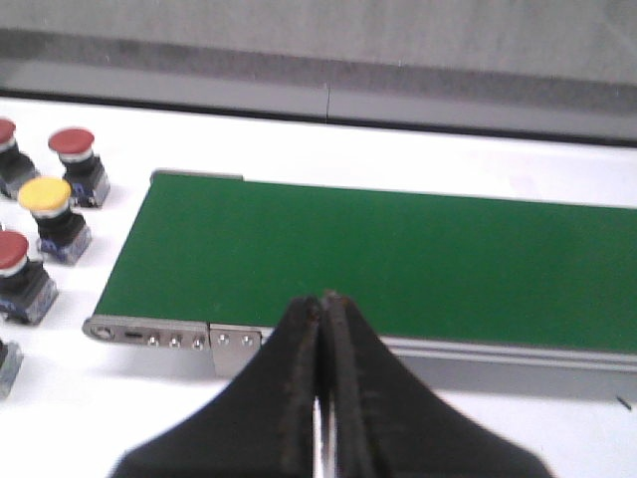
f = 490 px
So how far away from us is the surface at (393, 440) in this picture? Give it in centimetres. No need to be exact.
6 centimetres
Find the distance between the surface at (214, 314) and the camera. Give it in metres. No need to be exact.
0.33 metres
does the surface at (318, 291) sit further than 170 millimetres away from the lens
Yes
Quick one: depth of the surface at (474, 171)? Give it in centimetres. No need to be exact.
57 centimetres
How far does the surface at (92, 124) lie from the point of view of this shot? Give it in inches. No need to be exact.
23 inches
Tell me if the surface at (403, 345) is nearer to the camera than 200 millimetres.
No
